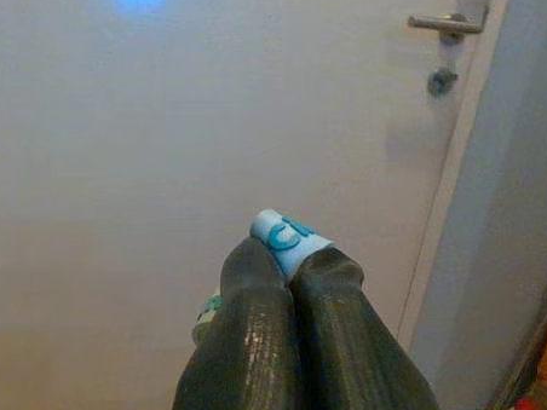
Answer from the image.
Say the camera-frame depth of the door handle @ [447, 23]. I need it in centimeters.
Close to 82.3 centimeters.
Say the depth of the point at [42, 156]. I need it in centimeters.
Close to 71.5 centimeters.
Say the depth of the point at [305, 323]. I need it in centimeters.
Close to 7.5 centimeters.
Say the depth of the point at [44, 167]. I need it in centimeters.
Close to 72.1 centimeters.
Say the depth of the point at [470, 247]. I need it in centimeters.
Close to 102.1 centimeters.
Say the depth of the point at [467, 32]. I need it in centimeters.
Close to 84.1 centimeters.
